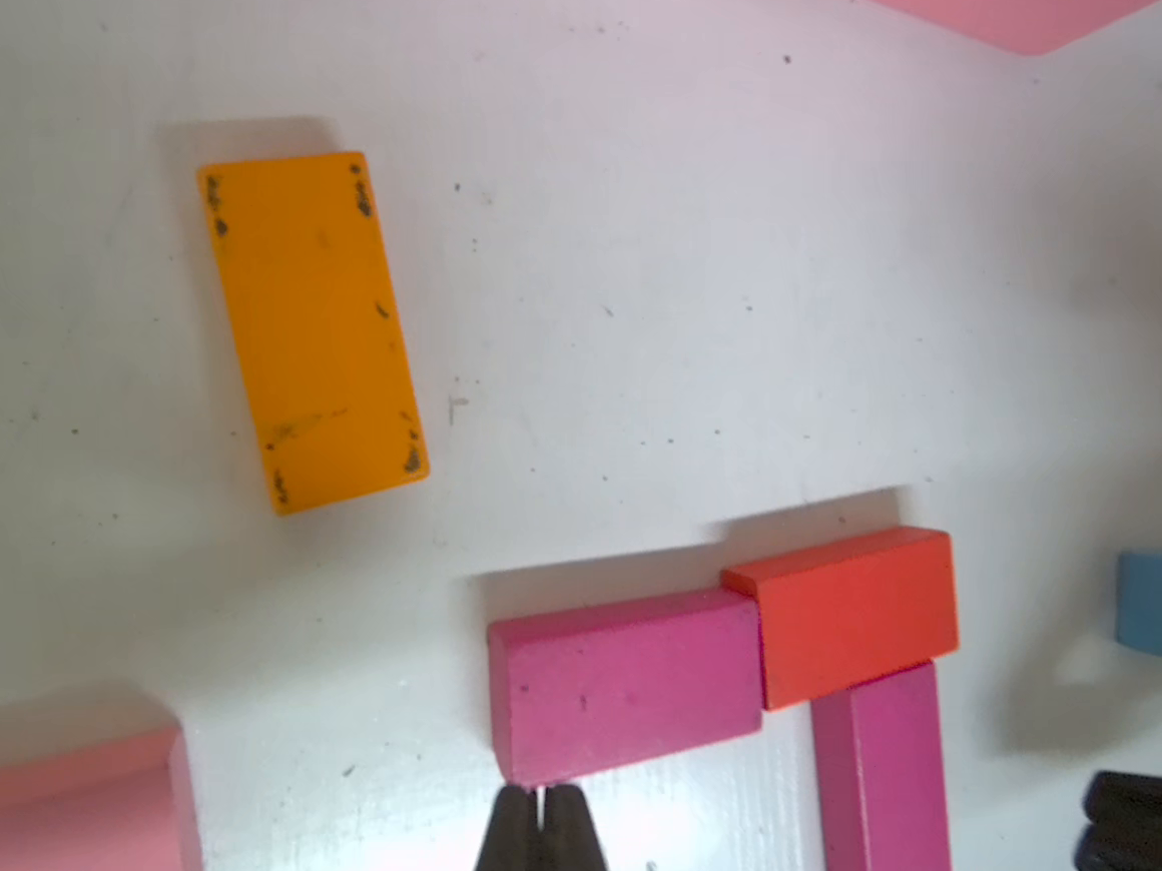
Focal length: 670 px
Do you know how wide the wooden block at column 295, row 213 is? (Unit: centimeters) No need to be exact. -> 3 centimeters
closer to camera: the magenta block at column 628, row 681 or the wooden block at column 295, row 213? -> the wooden block
